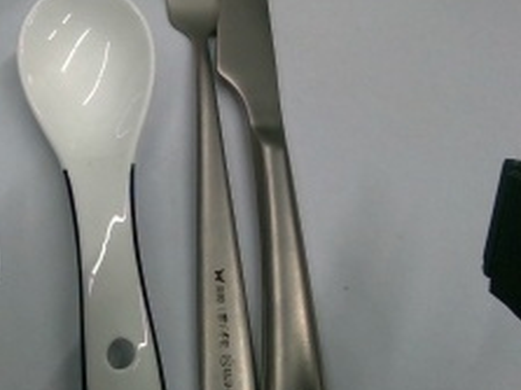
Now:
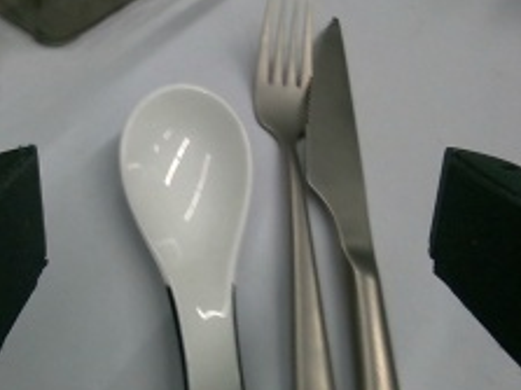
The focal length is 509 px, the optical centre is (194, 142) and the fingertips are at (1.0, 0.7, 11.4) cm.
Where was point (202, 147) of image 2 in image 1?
[102, 36]
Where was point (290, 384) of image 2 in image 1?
[196, 253]
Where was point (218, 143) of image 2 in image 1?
[119, 31]
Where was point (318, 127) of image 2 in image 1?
[229, 19]
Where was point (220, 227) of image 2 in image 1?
[122, 111]
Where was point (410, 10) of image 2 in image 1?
out of view
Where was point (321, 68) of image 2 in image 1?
out of view
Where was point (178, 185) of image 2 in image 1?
[76, 72]
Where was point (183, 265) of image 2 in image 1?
[81, 148]
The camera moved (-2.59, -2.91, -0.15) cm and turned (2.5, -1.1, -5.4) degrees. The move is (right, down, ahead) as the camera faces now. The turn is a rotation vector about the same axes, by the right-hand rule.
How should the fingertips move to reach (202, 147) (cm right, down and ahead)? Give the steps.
In image 1: (102, 36)
Lens distortion: small
With the camera's turn undone = (102, 36) rotated by (-2.5, 1.1, 5.4) degrees = (122, 52)
Parallax in y = 52 - 147 = -95 px
Pixels from centre = 52 - 142 = -90 px
Depth = (focal length × move down - pixels from centre × move ahead) / parallax = (509 × (-2.91) - (-90) × (-0.15)) / (-95) = (-1481.19 - 13.5) / (-95) = -1494.69 / (-95) = 15.7 cm
Right of the camera = (x - centre x) × depth / focal length = (202 - 194) × 15.7 / 509 = 0.2 cm
Down from the camera = (y - centre y) × depth / focal length = (147 - 142) × 15.7 / 509 = 0.2 cm
Offset = (right, down, depth) - fingertips = (0.2, 0.2, 15.7) - (1.0, 0.7, 11.4) = (-0.8, -0.5, 4.3) cm
If I closed now, would that point be between the fingertips? no
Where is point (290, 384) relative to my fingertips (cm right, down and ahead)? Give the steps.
In image 1: (196, 253)
Lens distortion: small
With the camera's turn undone = (196, 253) rotated by (-2.5, 1.1, 5.4) degrees = (194, 277)
Parallax in y = 277 - 384 = -107 px
Pixels from centre = 277 - 142 = 135 px
Depth = (focal length × move down - pixels from centre × move ahead) / parallax = (509 × (-2.91) - 135 × (-0.15)) / (-107) = (-1481.19 - (-20.25)) / (-107) = -1460.94 / (-107) = 13.7 cm
Right of the camera = (x - centre x) × depth / focal length = (290 - 194) × 13.7 / 509 = 2.6 cm
Down from the camera = (y - centre y) × depth / focal length = (384 - 142) × 13.7 / 509 = 6.5 cm
Offset = (right, down, depth) - fingertips = (2.6, 6.5, 13.7) - (1.0, 0.7, 11.4) = (1.6, 5.8, 2.3) cm
If I closed now, would that point be between the fingertips? no
